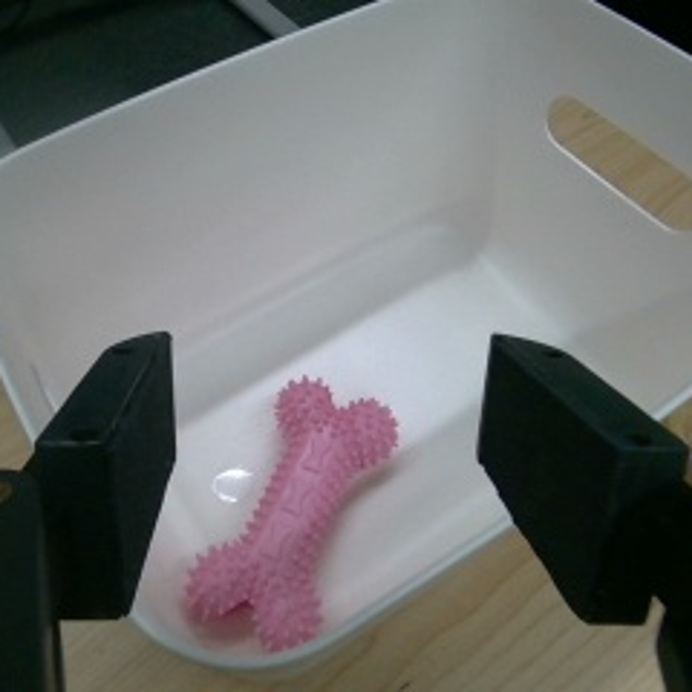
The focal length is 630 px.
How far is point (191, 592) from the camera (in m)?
0.25
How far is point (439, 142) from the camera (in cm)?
32.5
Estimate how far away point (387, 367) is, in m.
0.33
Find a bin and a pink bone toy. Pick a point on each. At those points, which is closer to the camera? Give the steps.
Bin: pixel (90, 188), depth: about 23.1 cm
Pink bone toy: pixel (295, 508), depth: about 26.0 cm
Compare the depths: 23.1 < 26.0
Closer to the camera: bin
